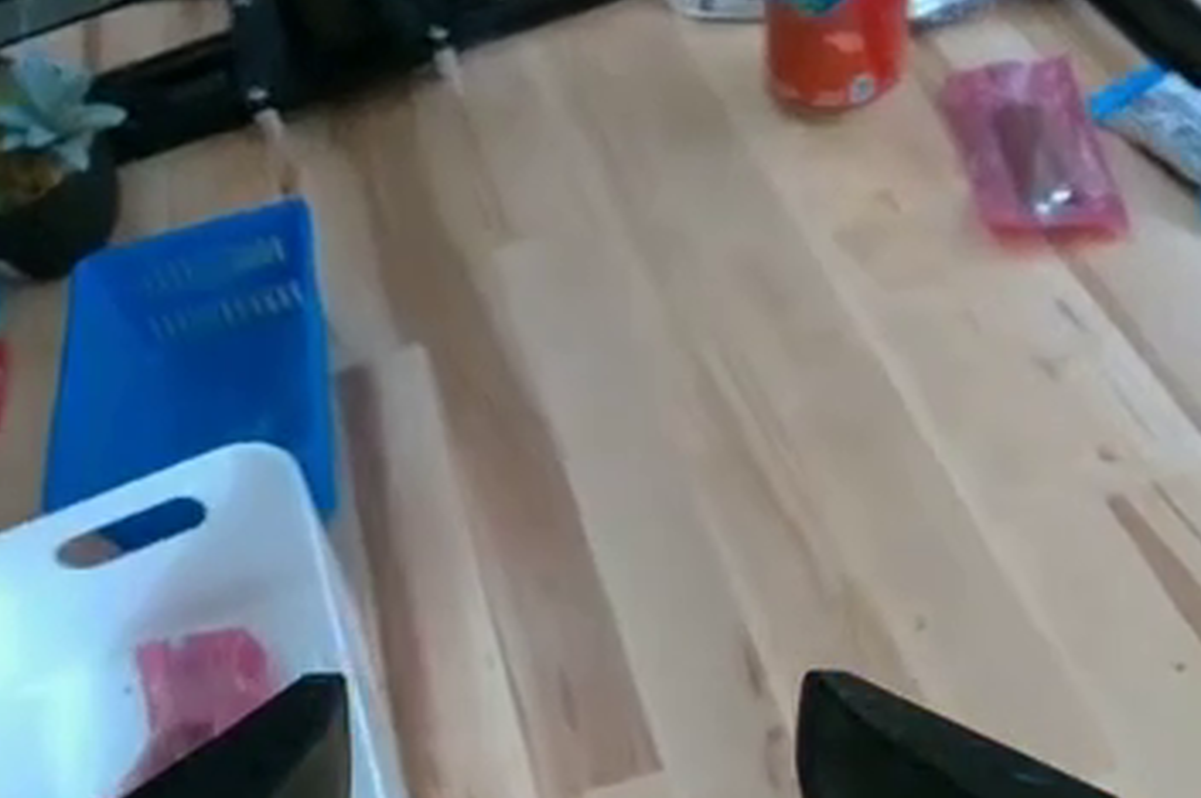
For a 70 mm opening, is the pink packet located at (x=1015, y=104) narrow enough?
A. Yes
B. No
A
Could you estimate how far the pink packet located at (x=1015, y=104) is from the camera?
A. 133 mm
B. 259 mm
C. 504 mm
C
